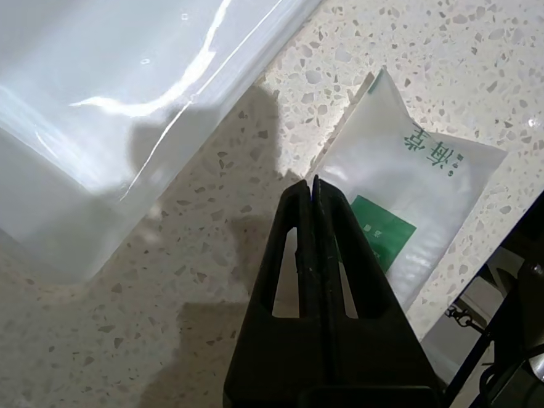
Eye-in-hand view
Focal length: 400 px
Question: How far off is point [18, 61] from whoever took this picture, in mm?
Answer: 247 mm

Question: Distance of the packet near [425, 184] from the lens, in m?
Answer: 0.148 m

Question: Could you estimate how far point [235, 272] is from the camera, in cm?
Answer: 15.9 cm

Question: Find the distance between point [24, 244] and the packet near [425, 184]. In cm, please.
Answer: 15.9 cm

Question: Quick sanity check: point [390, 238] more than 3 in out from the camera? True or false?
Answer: True

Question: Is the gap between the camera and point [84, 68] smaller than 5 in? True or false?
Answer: False

